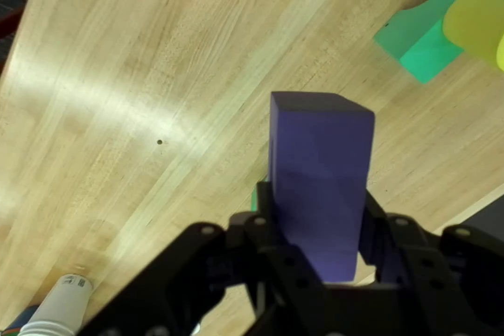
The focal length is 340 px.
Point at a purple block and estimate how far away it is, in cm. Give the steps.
Position in the image: (321, 124)
Edges: (272, 183), (365, 189)
Span in the image = √((365 − 272)² + (189 − 183)²) = 93 px
Actual span ≈ 3.8 cm
Depth = focal length × actual span ÷ span in the image = 340 × 3.8 ÷ 93 = 13.9 cm
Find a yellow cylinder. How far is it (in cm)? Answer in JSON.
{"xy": [497, 28], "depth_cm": 20.9}
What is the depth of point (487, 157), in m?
0.440
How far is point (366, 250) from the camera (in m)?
0.143
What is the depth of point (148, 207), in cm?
48.8
